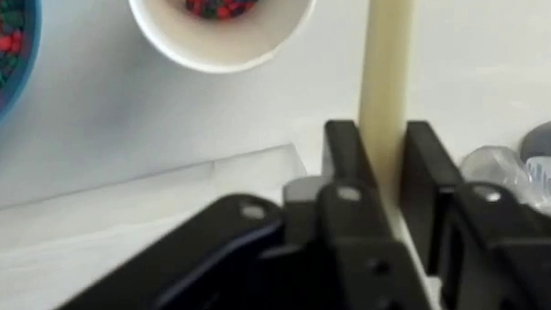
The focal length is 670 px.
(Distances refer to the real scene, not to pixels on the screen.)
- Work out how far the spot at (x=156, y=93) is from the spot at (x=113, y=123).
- 3.4 centimeters.
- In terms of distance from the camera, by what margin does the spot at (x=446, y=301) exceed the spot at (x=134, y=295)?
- 3.6 centimeters.
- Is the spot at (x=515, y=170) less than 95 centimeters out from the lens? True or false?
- True.
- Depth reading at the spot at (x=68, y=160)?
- 43.5 centimeters.
